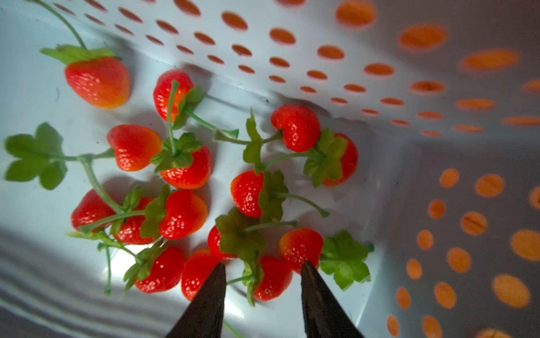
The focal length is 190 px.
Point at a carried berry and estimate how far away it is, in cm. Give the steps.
Location: (167, 266)
Endpoints: (152, 264), (176, 284)
Apparent size = √((176 - 152)² + (284 - 264)²) = 31 px
Real size ≈ 1.8 cm
Distance = focal length × real size / apparent size = 190 × 1.8 / 31 = 11.0 cm
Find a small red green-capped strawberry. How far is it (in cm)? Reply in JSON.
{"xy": [134, 141], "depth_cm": 10.1}
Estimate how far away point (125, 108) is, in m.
0.114
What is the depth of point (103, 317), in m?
0.128
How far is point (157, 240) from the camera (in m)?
0.114
